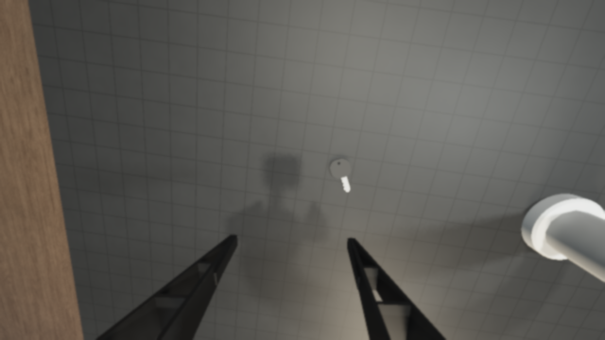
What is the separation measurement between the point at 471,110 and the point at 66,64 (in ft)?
1.72

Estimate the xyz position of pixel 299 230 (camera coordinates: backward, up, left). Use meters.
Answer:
(-0.361, -0.092, 0.005)

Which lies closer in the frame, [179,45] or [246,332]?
[179,45]

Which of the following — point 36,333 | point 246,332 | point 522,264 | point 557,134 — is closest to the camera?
point 557,134

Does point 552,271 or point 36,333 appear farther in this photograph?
point 36,333

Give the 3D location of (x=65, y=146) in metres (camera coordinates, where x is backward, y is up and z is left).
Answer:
(-0.345, 0.033, 0.341)

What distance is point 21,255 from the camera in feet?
4.75

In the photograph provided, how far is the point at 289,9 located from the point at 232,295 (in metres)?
0.43

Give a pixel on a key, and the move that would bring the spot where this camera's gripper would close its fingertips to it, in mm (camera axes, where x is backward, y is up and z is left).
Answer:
(341, 171), offset (-186, 40, -60)

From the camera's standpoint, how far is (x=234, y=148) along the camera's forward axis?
0.33 metres

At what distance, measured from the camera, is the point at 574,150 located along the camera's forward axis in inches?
12.07

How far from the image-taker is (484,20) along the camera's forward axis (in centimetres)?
27.3

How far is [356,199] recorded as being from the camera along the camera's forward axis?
1.122 ft

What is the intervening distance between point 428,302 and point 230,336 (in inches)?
13.59

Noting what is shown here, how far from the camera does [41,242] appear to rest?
141.1 centimetres

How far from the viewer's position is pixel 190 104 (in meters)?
0.32

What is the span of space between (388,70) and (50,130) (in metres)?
0.47

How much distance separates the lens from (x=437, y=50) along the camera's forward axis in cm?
28.4
